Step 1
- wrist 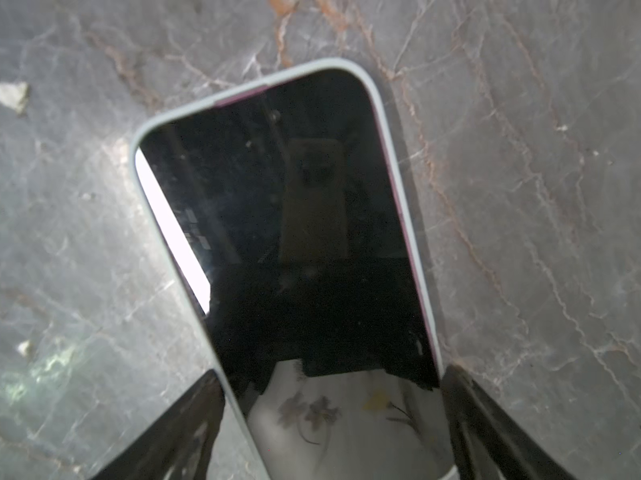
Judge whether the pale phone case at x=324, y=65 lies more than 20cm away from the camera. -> nope
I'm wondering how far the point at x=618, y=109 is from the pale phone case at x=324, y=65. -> 10.5cm
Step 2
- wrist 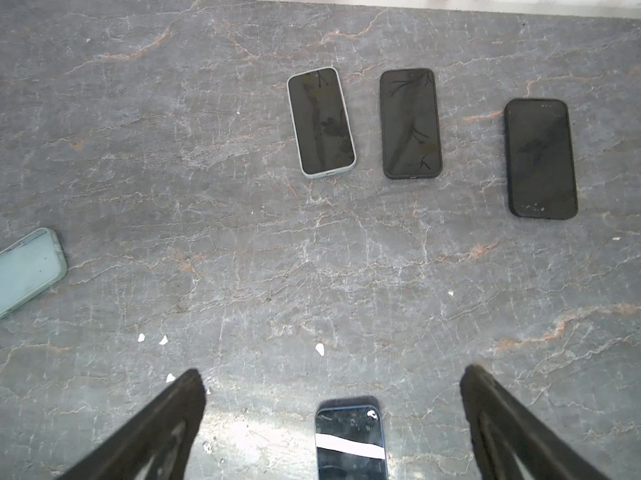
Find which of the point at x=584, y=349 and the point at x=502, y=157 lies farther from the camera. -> the point at x=502, y=157
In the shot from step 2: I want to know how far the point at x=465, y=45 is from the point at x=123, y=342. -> 59.1cm
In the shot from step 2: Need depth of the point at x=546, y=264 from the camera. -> 30.8cm
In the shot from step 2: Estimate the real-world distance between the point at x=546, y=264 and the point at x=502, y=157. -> 13.3cm
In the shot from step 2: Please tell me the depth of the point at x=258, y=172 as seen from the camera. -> 37.3cm
